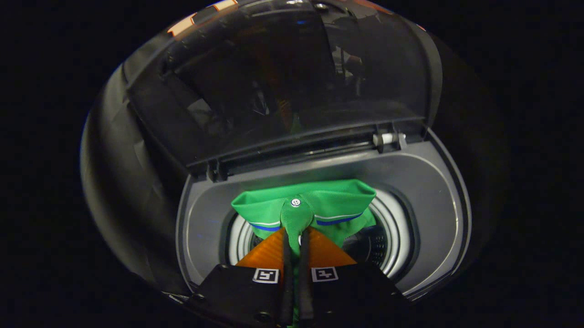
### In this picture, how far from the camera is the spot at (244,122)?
15.6 cm

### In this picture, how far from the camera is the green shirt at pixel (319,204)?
15.4 cm

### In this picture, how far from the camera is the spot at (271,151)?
18.0 cm

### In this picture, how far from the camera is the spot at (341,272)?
6.0 cm

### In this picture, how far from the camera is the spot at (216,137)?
16.9 cm

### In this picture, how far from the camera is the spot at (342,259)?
8.2 cm

